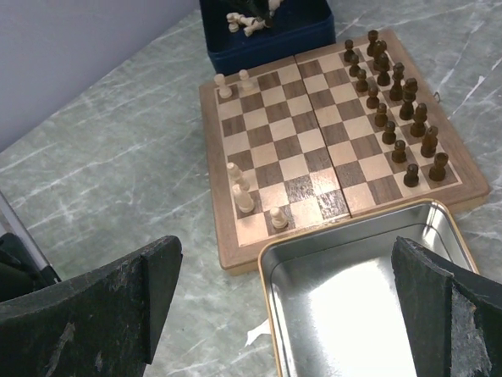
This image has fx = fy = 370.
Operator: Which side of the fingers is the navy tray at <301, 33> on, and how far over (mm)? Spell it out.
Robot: Right seven millimetres
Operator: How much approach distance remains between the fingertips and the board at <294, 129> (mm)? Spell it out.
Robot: Two hundred seventy-eight millimetres
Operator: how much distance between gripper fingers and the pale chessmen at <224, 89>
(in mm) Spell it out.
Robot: Three hundred ninety-seven millimetres
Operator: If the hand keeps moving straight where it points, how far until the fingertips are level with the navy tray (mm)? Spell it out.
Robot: Four hundred eighteen millimetres
